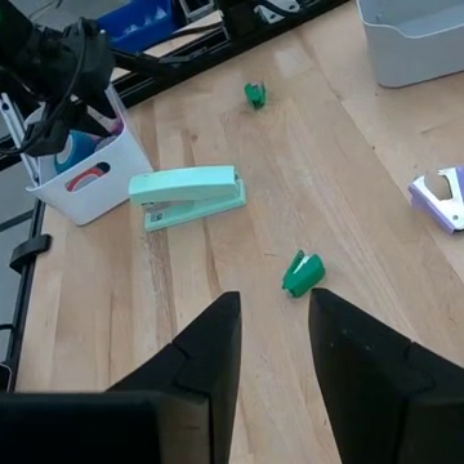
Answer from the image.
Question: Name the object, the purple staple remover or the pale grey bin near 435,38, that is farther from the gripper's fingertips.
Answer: The pale grey bin.

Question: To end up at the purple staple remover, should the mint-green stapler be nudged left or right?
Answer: Right.

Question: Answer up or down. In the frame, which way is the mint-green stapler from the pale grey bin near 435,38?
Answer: Down.

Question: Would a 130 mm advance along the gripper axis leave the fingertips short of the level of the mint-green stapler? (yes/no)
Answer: Yes.

